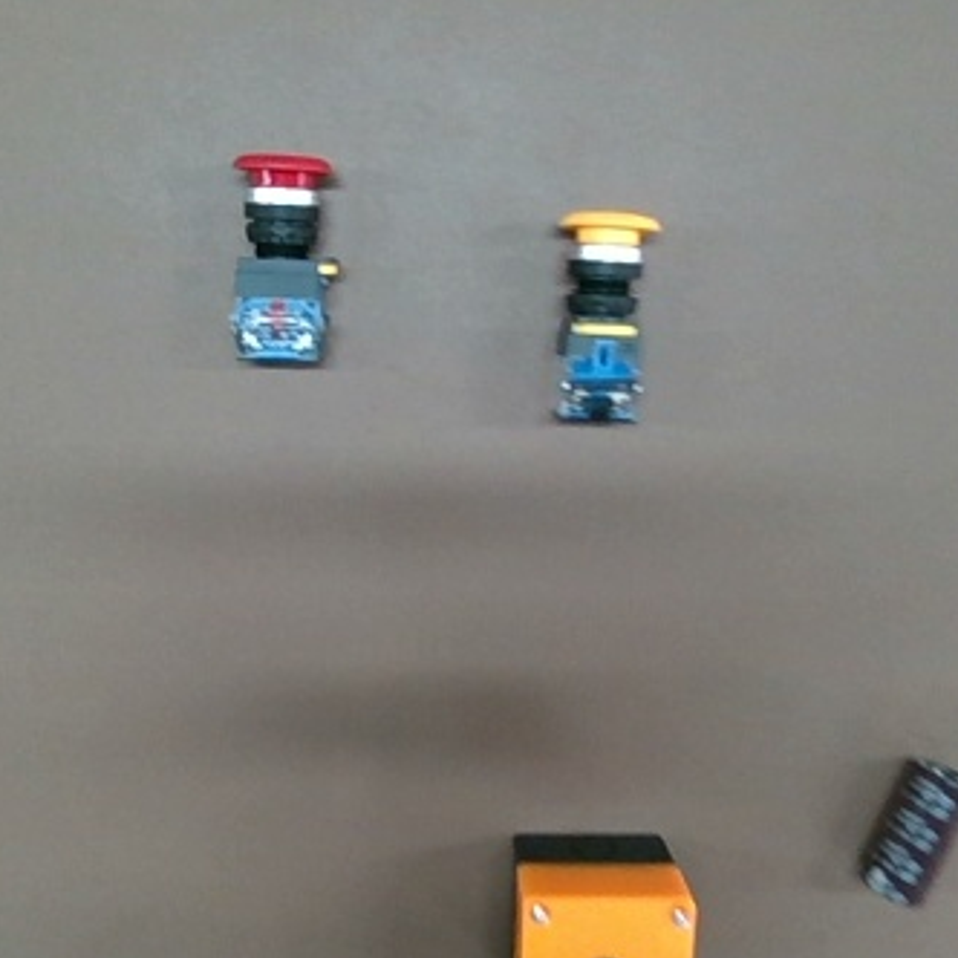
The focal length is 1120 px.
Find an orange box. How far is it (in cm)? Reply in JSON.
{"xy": [610, 919], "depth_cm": 46.7}
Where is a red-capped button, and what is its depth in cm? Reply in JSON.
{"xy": [269, 168], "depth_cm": 42.3}
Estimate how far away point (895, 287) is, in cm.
45.9
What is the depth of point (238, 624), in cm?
50.1
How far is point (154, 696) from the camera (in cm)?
51.0
